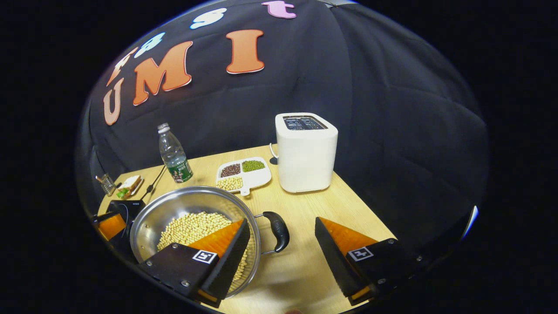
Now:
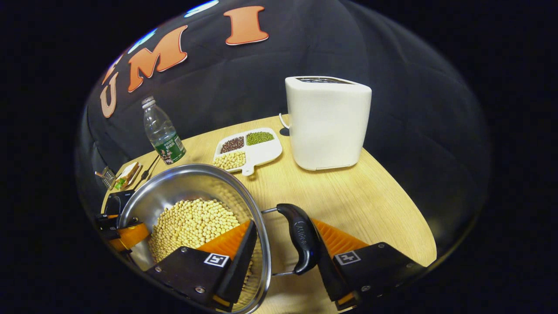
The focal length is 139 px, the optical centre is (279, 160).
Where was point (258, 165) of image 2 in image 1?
[253, 188]
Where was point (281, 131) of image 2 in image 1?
[271, 160]
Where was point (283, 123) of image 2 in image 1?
[273, 153]
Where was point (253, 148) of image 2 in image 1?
[248, 174]
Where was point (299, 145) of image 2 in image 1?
[283, 173]
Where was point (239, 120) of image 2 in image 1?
[236, 147]
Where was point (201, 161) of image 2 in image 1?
[204, 182]
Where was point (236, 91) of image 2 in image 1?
[233, 120]
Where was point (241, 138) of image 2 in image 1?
[238, 165]
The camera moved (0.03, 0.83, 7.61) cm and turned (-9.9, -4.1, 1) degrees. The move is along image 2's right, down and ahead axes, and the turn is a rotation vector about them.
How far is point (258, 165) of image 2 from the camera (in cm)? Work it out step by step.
In image 1: (253, 188)
Lens distortion: small
With the camera's turn undone = (253, 188) rotated by (9.9, 4.1, -1) degrees = (264, 164)
Shift in x = 264 - 258 = 6 px, too small to triangulate
Depth by eye ≈ 25.4 cm
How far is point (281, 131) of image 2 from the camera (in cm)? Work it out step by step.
In image 1: (271, 160)
Lens distortion: small
With the camera's turn undone = (271, 160) rotated by (9.9, 4.1, -1) degrees = (281, 136)
Shift in y = 136 - 131 = 5 px, too small to triangulate
Depth by eye ≈ 35.1 cm
